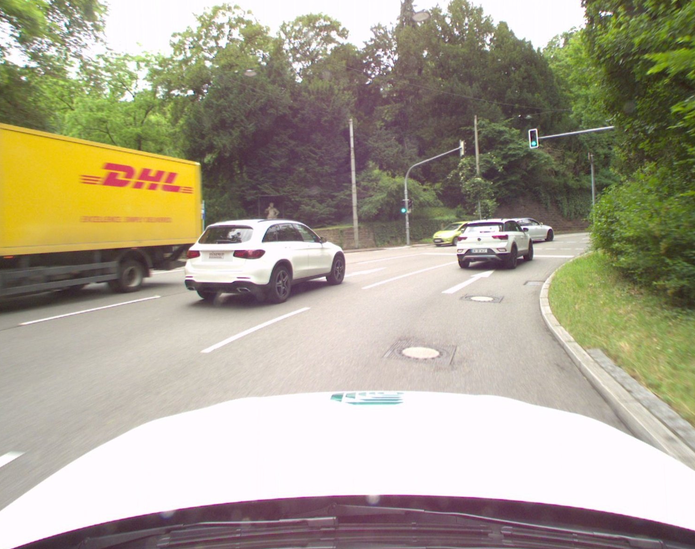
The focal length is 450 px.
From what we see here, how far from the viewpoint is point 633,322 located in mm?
5566

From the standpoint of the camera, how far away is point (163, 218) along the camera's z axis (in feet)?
37.3

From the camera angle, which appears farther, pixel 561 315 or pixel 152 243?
pixel 152 243

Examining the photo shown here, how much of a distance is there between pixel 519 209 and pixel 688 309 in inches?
1326

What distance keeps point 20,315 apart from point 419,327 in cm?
673

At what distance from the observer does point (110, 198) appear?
9810 millimetres

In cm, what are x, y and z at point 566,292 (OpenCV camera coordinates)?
(391, 30, 802)

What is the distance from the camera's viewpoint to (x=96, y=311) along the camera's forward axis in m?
8.32

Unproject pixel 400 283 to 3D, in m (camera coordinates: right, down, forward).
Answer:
(1.39, 0.19, 11.61)

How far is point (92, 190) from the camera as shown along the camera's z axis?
30.8ft

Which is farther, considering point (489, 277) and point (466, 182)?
point (466, 182)

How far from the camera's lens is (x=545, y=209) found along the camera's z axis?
1491 inches

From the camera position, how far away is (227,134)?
3213cm

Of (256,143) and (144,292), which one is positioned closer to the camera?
(144,292)

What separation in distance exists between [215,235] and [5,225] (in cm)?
377

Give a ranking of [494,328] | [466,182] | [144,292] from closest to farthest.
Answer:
[494,328], [144,292], [466,182]

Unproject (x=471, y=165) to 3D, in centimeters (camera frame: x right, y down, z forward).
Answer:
(1034, -889, 3637)

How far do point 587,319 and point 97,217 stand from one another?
30.4 feet

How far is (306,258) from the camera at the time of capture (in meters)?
9.96

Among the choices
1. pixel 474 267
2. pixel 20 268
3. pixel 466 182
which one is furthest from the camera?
pixel 466 182

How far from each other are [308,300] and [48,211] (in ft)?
16.8

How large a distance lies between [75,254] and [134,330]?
4.53m

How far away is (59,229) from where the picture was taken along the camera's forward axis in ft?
28.7
